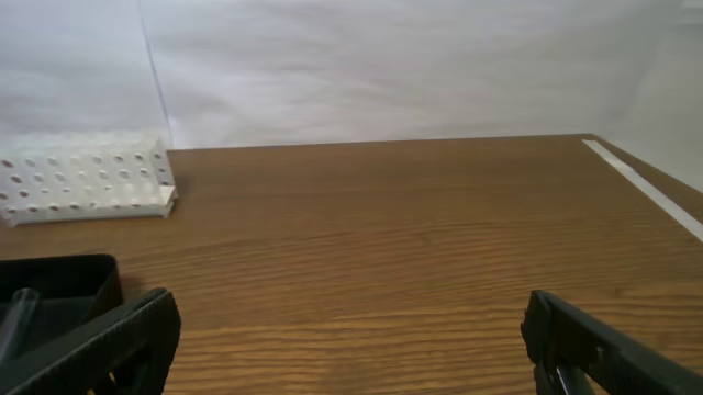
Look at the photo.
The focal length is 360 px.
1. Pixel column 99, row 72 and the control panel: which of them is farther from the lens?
Not in frame
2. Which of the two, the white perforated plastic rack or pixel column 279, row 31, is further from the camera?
Pixel column 279, row 31
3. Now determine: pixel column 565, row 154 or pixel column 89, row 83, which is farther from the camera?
Pixel column 565, row 154
